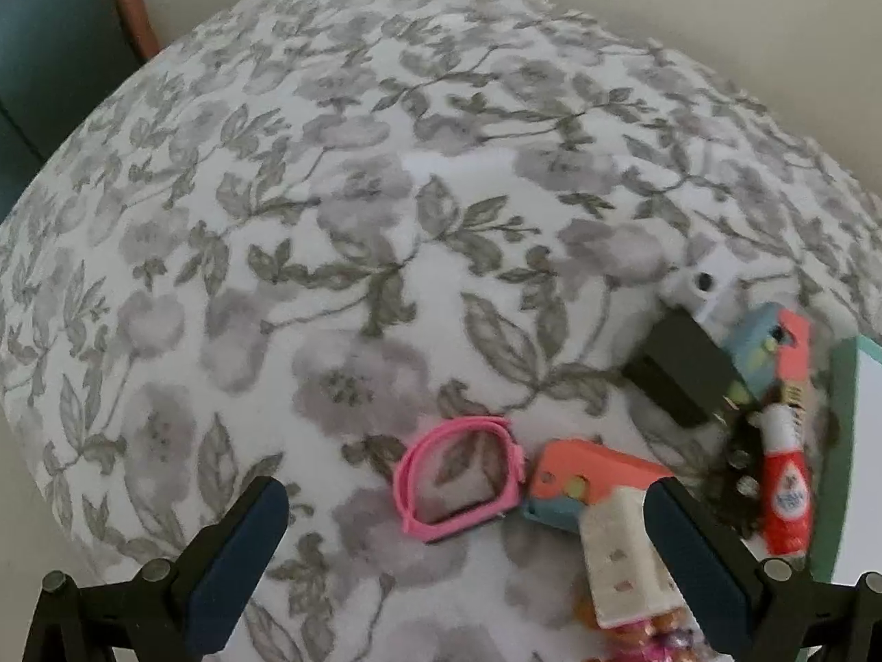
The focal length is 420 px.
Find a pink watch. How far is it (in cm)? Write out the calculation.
Position in the image: (406, 475)
Opposite edges: (394, 498), (523, 451)
Apparent span = √((523 - 394)² + (498 - 451)²) = 137 px
Actual span ≈ 6.2 cm
Distance = focal length × actual span / apparent span = 420 × 6.2 / 137 = 19.0 cm
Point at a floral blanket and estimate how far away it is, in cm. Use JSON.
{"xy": [376, 205], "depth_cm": 24.3}
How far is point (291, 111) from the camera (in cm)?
28.0
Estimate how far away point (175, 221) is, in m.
0.242
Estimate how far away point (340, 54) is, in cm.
31.1
